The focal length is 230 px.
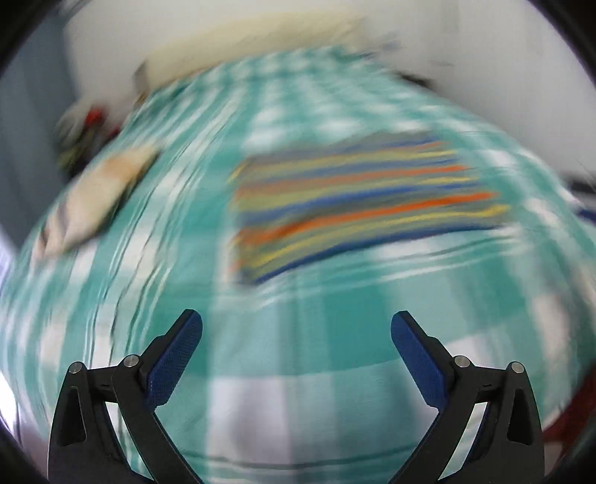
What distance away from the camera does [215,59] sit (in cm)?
107.8

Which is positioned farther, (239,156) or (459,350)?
(239,156)

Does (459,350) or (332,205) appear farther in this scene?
(332,205)

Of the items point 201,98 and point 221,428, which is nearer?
point 221,428

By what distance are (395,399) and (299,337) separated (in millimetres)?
95

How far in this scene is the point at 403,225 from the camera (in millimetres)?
242

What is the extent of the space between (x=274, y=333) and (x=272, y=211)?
0.153 metres

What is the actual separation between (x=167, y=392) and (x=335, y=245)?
0.667 ft

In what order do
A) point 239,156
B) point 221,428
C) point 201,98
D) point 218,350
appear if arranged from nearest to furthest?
point 221,428 < point 218,350 < point 239,156 < point 201,98

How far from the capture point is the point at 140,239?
285mm

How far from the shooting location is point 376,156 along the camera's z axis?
1.125ft

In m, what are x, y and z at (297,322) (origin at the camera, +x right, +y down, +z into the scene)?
(0.002, 0.066, 0.189)

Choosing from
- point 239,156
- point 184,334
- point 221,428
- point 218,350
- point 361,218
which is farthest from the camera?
point 239,156

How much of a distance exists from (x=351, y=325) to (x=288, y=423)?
9.7cm

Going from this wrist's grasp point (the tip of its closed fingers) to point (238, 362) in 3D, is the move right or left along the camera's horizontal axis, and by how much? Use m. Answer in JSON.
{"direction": "left", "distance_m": 0.048}

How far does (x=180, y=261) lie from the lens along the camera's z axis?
25.0cm

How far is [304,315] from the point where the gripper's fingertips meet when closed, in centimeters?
6.8

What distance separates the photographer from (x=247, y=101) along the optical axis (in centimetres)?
81.7

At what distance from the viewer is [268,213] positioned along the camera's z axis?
28.4cm

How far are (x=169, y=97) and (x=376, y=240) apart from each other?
1466mm

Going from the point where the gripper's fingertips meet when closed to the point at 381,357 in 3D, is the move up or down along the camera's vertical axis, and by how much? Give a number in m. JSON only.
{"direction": "down", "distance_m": 0.055}

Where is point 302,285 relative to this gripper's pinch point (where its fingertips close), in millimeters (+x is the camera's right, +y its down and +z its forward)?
(7, 3, 82)

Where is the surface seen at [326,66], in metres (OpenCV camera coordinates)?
(0.185, -1.086, 1.073)

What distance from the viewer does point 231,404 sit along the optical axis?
0.147m

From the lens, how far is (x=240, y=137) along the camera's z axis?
48.6cm

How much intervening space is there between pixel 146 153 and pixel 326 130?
1.505 feet

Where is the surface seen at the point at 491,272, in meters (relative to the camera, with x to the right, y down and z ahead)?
(0.218, 0.031, 0.184)
